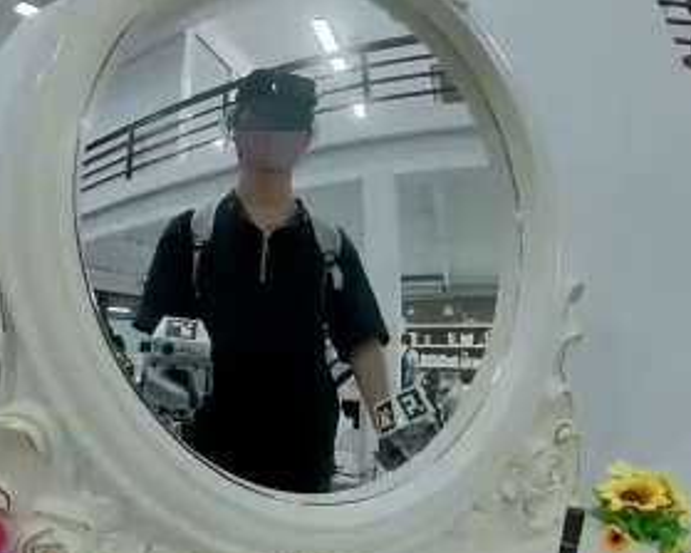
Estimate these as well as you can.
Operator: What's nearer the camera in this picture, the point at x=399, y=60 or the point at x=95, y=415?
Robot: point at x=95, y=415
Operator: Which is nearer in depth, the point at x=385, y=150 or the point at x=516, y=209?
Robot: point at x=516, y=209
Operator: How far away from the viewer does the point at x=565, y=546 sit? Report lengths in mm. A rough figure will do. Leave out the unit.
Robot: 304
